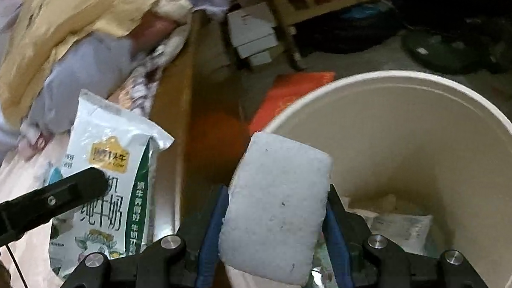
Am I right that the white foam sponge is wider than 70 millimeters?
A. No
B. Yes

A. No

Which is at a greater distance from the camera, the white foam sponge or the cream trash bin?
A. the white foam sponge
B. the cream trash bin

B. the cream trash bin

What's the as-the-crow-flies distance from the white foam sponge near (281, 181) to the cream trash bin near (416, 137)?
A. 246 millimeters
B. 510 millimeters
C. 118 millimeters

A. 246 millimeters

